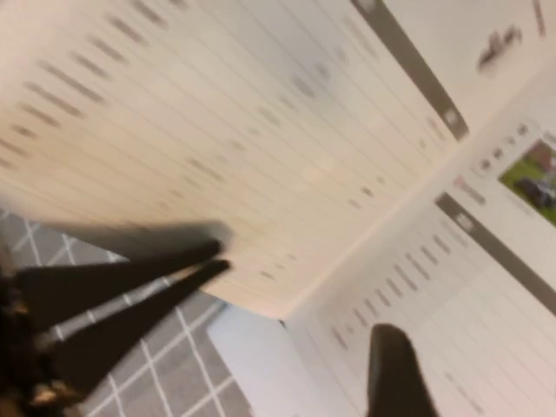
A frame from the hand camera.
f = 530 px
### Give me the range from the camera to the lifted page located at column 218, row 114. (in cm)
About 17.4 centimetres.

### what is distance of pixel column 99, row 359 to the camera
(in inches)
About 6.9 inches.

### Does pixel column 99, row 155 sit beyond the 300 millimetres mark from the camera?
Nope.

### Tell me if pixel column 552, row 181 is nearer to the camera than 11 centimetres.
Nope.

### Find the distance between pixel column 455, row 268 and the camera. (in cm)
About 24.7 centimetres.

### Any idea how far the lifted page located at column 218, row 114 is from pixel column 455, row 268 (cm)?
About 13.9 centimetres.

